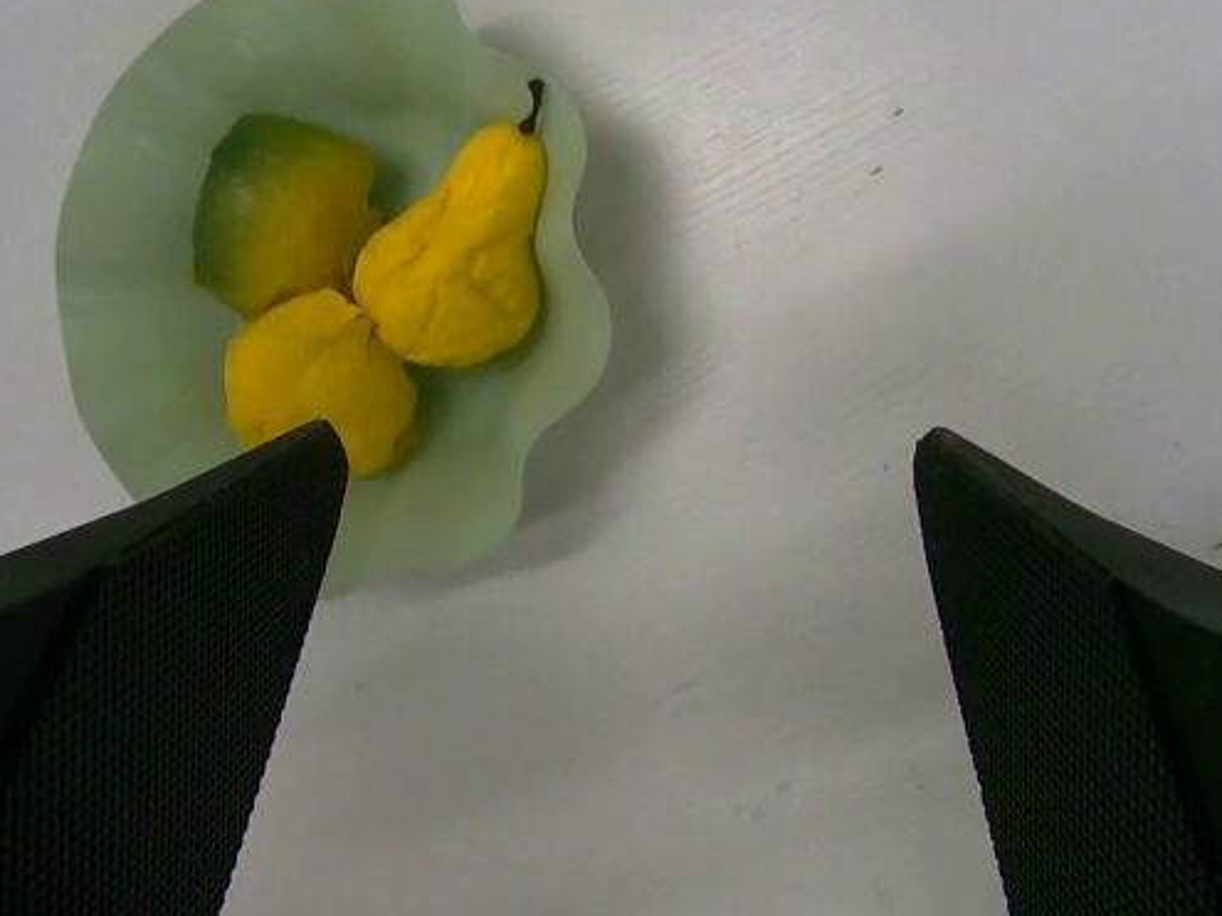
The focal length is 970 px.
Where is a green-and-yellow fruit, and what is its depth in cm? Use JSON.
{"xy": [285, 218], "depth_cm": 35.4}
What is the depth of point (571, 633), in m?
0.389
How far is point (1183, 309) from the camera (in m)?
0.326
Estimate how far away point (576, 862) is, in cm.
39.1
